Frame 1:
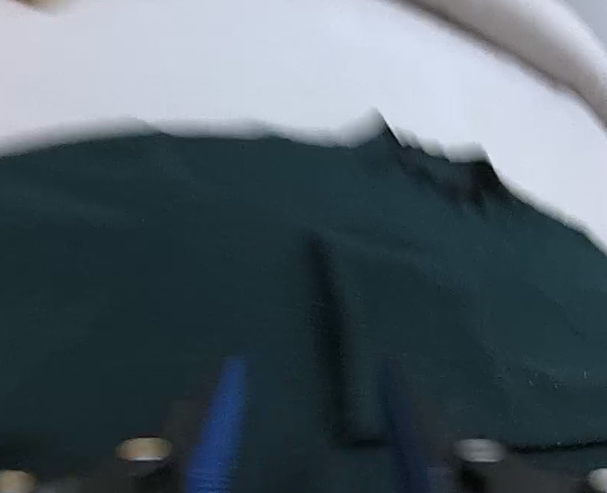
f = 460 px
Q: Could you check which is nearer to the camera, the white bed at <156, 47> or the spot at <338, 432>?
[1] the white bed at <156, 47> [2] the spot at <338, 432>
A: 2
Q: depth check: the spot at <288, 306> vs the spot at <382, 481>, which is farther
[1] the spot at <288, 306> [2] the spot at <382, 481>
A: 1
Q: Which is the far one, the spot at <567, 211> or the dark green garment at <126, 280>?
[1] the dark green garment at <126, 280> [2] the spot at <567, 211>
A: 2
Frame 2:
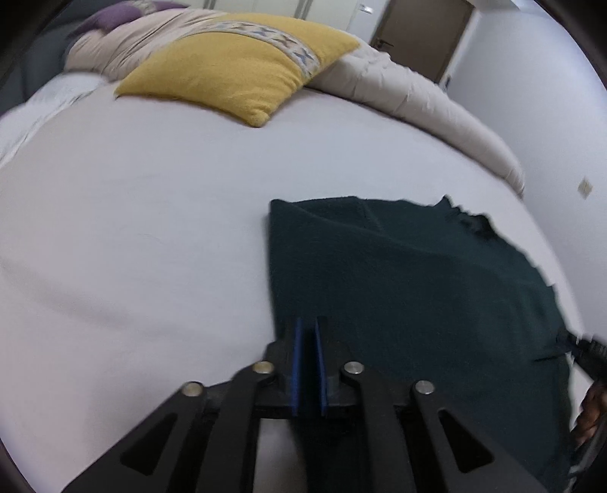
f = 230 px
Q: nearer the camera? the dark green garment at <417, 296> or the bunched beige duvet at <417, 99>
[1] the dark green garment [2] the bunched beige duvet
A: 1
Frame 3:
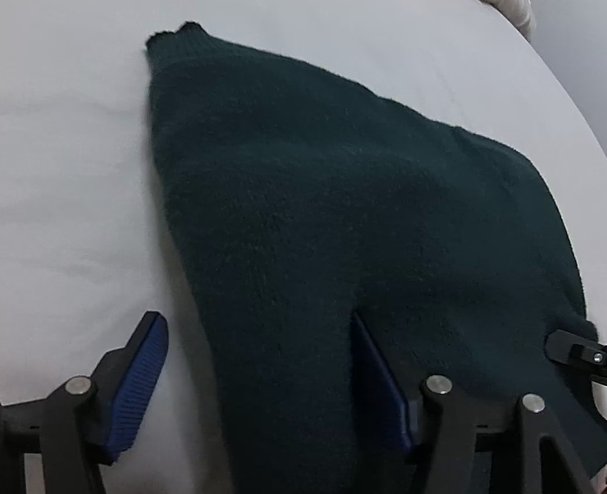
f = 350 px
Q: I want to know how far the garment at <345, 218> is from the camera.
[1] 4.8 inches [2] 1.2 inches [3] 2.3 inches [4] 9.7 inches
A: 1
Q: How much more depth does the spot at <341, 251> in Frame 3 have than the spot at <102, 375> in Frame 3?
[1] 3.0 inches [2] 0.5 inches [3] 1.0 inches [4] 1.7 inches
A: 4
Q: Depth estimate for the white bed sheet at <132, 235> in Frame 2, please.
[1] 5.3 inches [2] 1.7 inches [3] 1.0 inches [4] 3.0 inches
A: 1
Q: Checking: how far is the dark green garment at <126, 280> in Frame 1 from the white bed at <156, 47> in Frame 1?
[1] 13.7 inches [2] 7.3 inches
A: 2
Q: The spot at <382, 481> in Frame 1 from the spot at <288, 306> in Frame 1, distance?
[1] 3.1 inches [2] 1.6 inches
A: 1
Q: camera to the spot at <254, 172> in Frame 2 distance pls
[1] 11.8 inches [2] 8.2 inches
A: 2
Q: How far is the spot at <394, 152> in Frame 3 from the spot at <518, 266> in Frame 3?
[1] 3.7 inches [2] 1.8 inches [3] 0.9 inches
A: 1
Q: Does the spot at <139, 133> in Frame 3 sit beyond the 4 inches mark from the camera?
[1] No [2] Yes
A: 2
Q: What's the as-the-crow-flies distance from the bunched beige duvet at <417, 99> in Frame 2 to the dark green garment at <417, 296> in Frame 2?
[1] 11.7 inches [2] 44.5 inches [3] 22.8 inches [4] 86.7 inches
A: 3
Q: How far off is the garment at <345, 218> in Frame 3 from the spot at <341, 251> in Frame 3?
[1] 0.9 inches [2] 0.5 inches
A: 2
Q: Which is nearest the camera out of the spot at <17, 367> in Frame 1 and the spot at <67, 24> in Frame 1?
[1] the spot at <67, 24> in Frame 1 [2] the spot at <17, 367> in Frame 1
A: 2
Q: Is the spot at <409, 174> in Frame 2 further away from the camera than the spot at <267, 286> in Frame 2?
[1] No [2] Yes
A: 2
